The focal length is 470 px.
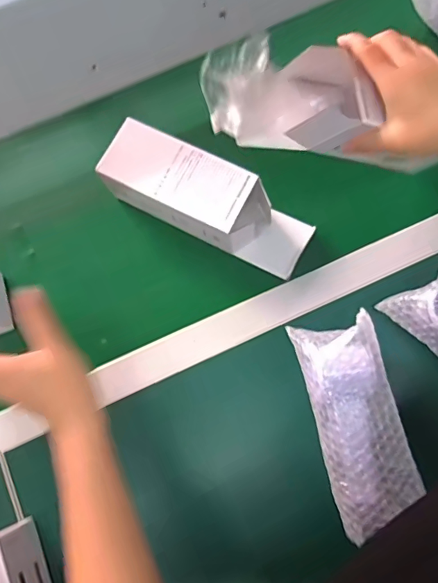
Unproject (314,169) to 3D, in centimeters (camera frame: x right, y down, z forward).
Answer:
(14.8, -18.9, 71.6)

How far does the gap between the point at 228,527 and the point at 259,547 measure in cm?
3.9

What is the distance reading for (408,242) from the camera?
1.671 ft

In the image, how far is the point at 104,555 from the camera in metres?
0.338

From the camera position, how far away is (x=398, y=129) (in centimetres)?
37.6

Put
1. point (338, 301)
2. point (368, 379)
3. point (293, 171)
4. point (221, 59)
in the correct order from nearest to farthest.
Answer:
point (221, 59) < point (368, 379) < point (338, 301) < point (293, 171)

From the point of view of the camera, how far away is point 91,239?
58.6cm

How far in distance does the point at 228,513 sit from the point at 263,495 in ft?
0.143

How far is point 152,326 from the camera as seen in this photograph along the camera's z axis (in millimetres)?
565

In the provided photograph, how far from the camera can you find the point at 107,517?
1.169 ft

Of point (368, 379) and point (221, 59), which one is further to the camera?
point (368, 379)

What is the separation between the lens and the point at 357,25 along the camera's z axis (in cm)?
61.3

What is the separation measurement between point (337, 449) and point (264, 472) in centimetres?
13.9

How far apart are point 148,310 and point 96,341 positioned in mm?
68

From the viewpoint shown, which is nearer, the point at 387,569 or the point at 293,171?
the point at 387,569

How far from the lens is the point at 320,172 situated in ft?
2.352

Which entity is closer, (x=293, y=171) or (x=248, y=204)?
(x=248, y=204)

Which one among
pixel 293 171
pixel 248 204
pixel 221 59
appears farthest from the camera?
pixel 293 171

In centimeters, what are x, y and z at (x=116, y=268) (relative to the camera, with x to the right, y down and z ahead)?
(-12.2, -2.8, 57.7)

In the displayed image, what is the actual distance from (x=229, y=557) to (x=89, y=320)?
305 mm

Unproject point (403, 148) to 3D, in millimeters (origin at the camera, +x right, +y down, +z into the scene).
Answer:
(154, -120, 382)

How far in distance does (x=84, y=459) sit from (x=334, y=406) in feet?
0.743

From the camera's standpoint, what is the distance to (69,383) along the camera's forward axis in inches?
14.81
